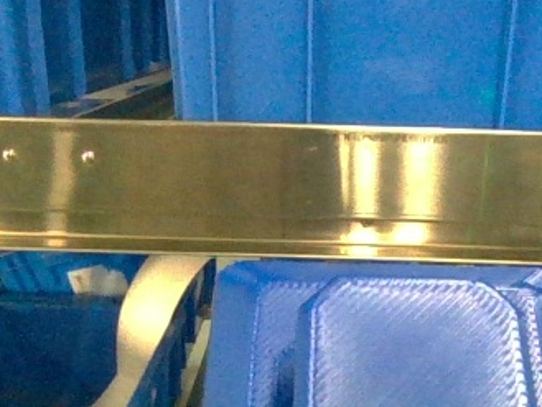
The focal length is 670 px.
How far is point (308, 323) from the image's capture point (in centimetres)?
6.6

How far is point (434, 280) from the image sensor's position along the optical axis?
7.0 cm

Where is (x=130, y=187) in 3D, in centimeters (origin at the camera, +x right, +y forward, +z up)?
(-8.6, 42.4, 0.9)

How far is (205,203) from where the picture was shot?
0.425m

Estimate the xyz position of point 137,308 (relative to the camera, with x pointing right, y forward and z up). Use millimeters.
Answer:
(-220, 1105, -175)

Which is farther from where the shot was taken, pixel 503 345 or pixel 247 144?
pixel 247 144

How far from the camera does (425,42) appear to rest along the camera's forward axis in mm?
463

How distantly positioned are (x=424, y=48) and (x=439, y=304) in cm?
42.2

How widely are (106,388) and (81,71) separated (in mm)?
725

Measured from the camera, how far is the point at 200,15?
471 millimetres

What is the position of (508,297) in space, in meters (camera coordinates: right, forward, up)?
(0.025, 0.069, -0.010)

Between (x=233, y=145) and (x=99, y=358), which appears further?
(x=99, y=358)

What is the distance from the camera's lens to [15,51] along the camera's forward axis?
49.4 cm

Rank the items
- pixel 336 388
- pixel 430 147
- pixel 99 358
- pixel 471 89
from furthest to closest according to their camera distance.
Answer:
1. pixel 99 358
2. pixel 471 89
3. pixel 430 147
4. pixel 336 388

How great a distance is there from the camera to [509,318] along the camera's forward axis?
0.223 feet

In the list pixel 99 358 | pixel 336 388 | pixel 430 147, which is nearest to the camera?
pixel 336 388

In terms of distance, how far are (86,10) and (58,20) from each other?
0.212 feet

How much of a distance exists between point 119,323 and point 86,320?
6.8 centimetres

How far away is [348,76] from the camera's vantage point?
1.555ft

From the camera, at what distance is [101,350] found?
45.82 inches

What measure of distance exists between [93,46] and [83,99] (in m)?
0.067
